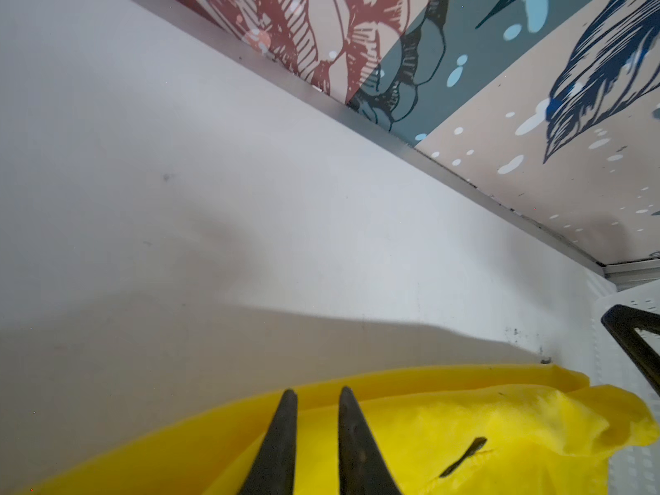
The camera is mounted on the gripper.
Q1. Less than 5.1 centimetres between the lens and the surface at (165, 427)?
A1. no

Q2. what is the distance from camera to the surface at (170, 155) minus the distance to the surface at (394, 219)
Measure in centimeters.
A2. -8.7 centimetres

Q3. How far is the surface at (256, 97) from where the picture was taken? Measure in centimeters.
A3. 16.7 centimetres

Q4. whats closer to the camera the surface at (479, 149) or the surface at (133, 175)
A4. the surface at (133, 175)

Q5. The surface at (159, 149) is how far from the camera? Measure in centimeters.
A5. 12.8 centimetres

